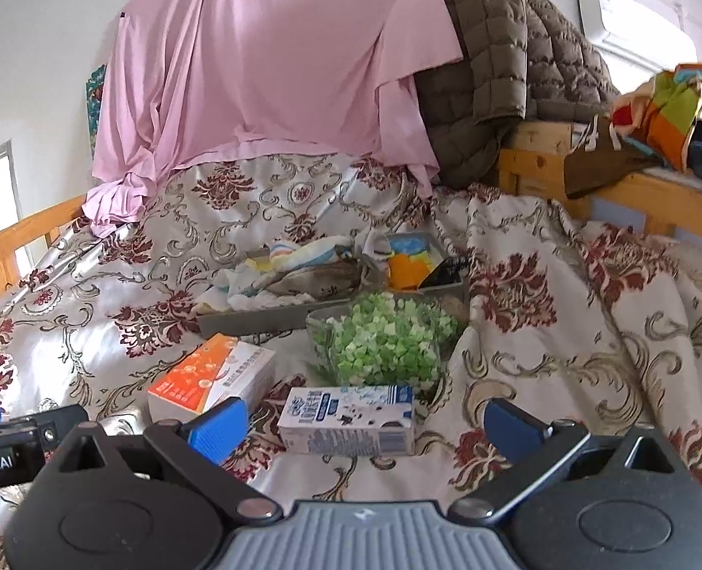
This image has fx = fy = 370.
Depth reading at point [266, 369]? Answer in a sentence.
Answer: I'd estimate 14.3 inches.
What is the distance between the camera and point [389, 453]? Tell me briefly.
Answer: Somewhere near 10.8 inches.
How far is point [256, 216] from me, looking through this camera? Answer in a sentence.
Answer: The camera is 29.6 inches from point [256, 216].
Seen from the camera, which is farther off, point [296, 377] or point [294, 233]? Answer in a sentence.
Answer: Point [294, 233] is the farther one.
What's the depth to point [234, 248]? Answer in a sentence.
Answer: Its depth is about 27.2 inches.
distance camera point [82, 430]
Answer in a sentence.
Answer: I'd say 2.7 inches.
